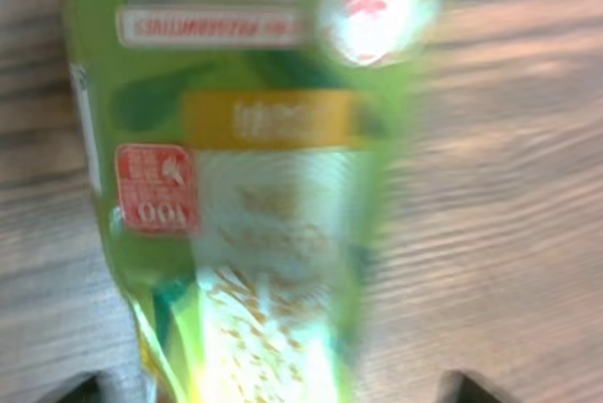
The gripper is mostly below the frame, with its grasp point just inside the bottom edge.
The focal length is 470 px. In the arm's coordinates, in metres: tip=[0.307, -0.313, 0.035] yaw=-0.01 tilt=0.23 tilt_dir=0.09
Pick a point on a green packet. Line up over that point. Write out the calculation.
Green packet: at (268, 301)
Going straight down, the gripper lands at: (264, 396)
Offset right in the image: about 0.000 m
Offset up in the image: about 0.024 m
Image right, in the arm's axes = (cos(yaw), sin(yaw)) = (cos(-0.01), sin(-0.01)) = (1.000, -0.010)
Image up, in the arm's axes = (-sin(yaw), cos(yaw)) = (0.010, 1.000)
Move = offset right * image right + offset up * image up = 0.000 * (1.000, -0.010) + 0.024 * (0.010, 1.000) = (0.000, 0.024) m
Goal = tip + move = (0.307, -0.313) + (0.000, 0.024) = (0.307, -0.289) m
Length of the move = sqrt(0.000^2 + 0.024^2) = 0.024 m
Lined up before moving (within 0.02 m)? 0.024 >= 0.02, so no
